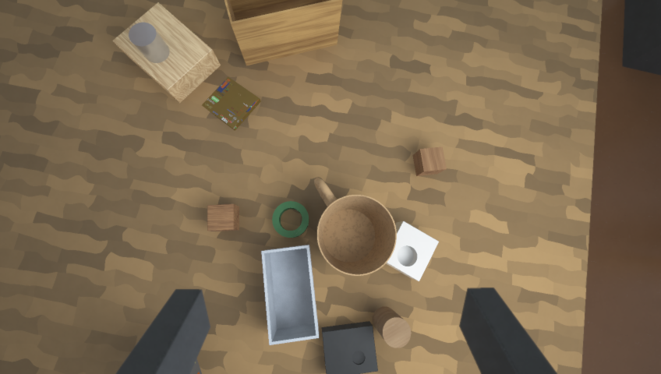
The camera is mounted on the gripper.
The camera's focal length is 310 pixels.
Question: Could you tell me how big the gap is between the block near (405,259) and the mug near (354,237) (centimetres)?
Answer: 0.8

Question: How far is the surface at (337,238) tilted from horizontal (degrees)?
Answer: 0

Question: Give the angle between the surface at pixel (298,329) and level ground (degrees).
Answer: 89

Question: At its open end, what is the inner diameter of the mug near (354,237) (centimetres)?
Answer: 9.3

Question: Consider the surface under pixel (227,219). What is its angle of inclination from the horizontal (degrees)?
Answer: 0

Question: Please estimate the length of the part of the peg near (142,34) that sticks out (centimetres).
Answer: 3.8

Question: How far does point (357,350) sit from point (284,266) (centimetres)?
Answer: 14.5

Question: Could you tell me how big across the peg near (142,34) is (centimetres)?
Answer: 3.4

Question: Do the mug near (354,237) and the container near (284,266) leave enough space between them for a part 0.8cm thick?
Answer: yes

